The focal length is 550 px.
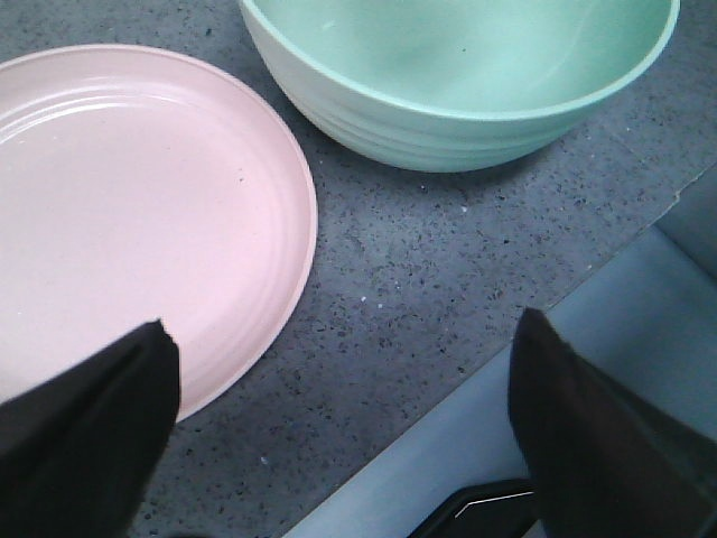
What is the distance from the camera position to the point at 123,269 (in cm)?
25.4

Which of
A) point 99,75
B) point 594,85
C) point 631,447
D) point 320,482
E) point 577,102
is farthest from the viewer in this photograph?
point 99,75

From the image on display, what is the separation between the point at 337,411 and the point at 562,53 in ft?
0.711

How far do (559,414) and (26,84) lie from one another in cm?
29.2

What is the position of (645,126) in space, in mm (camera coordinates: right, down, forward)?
(169, -70, 327)

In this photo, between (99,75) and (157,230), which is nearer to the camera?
(157,230)

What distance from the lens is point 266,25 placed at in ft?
0.667

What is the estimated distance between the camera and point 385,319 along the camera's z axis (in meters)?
0.258

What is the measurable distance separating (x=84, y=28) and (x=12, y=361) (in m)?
0.196

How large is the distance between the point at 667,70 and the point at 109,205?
0.338 m

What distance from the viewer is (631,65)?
223 mm

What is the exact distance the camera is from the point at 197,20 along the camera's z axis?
331 millimetres

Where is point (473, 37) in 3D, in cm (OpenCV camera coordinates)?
(6.8, -12.2, 32.8)

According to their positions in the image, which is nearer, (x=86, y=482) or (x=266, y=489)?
(x=86, y=482)

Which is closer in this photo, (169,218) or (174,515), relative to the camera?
(174,515)

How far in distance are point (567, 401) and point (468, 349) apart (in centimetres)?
17.0

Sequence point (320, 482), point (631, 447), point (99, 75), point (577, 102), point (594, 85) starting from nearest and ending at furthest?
point (631, 447), point (577, 102), point (320, 482), point (594, 85), point (99, 75)

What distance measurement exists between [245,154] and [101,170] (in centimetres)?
7.1

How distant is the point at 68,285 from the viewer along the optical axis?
0.813ft

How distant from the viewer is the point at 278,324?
0.234 metres

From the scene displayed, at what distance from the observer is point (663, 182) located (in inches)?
12.19

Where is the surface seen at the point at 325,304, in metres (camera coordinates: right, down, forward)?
(-0.016, 0.028, 0.259)

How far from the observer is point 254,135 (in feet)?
0.938
